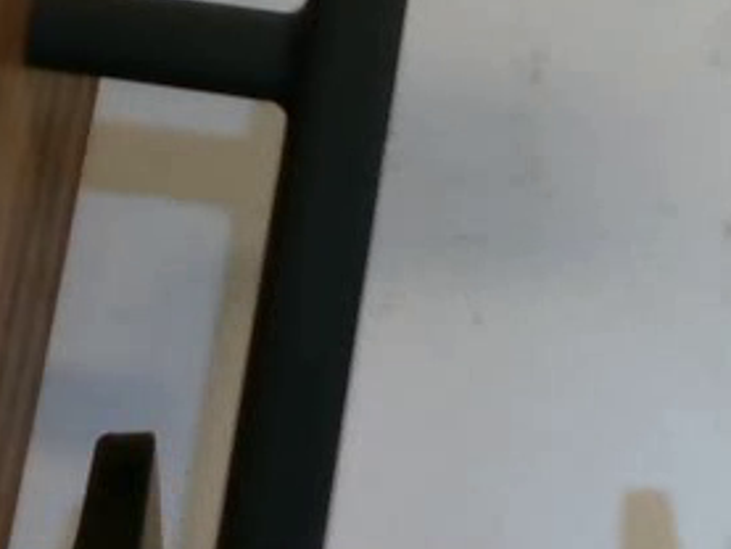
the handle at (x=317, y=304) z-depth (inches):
8.7
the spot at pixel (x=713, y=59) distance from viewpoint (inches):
12.0
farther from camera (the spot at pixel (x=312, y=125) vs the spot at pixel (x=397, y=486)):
spot at pixel (x=397, y=486)
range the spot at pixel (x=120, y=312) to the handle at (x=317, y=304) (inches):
3.4
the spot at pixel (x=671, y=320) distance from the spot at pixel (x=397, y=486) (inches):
2.3
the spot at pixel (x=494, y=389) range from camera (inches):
11.5
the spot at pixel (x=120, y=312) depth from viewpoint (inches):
11.8
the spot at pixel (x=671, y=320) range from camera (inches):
11.6
